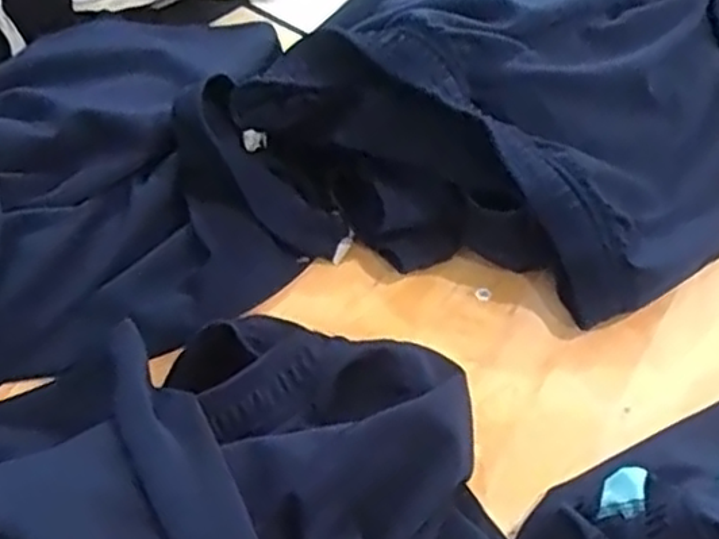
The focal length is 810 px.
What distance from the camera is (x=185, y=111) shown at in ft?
2.037

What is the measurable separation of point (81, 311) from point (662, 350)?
16.60 inches

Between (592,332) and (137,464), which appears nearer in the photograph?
(137,464)

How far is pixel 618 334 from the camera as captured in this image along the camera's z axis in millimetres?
607

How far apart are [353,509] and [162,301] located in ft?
0.693

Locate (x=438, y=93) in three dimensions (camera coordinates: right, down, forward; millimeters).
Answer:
(56, -124, 566)

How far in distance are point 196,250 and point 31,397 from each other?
14.9cm

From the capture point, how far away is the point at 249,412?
0.495 metres

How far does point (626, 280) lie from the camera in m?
0.591

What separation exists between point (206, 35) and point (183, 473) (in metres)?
0.444

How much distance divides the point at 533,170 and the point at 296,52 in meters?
0.204

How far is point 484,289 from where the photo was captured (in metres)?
0.627

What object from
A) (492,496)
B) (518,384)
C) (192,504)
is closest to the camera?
(192,504)

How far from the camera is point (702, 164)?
67.7 centimetres

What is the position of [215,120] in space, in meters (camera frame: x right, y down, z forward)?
(-0.110, -0.114, 0.625)

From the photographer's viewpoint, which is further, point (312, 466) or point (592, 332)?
point (592, 332)

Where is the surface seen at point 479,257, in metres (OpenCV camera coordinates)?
(0.095, -0.010, 0.643)

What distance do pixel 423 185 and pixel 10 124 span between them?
30.2 cm

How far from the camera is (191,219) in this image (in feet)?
2.029

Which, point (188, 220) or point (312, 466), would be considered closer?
point (312, 466)

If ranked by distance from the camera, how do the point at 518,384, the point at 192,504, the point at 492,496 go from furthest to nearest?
the point at 518,384, the point at 492,496, the point at 192,504

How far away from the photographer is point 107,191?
61.8 centimetres

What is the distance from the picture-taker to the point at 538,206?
1.889ft
